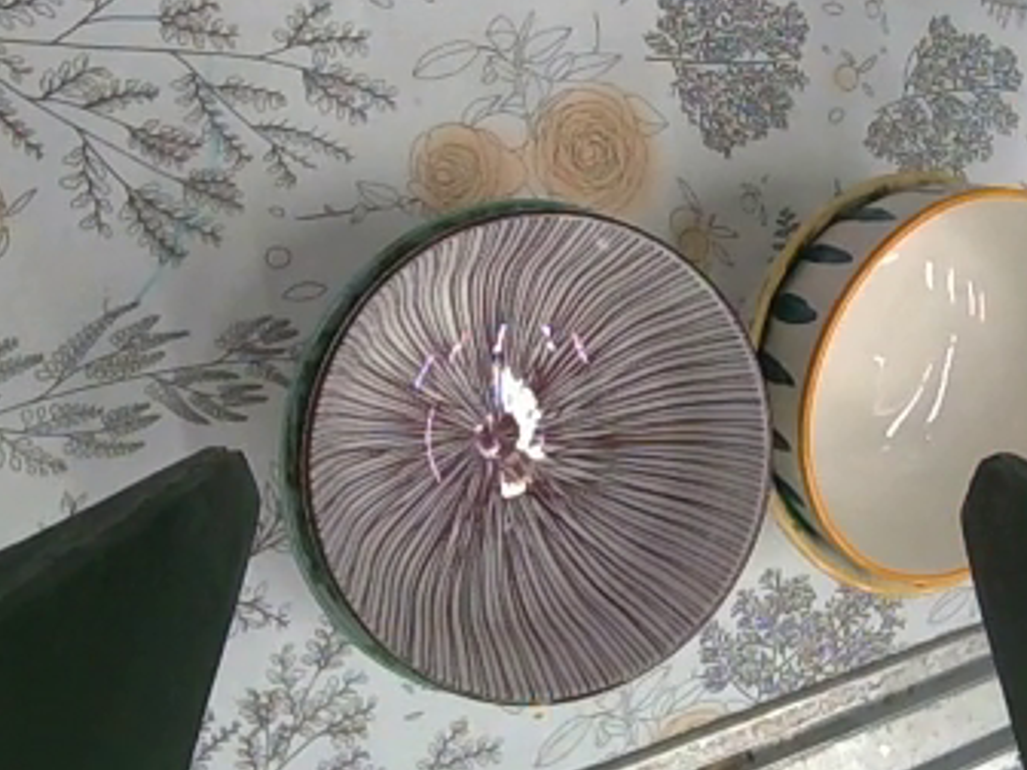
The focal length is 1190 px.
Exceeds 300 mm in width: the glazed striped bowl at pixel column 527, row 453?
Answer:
no
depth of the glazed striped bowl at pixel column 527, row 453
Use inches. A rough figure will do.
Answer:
12
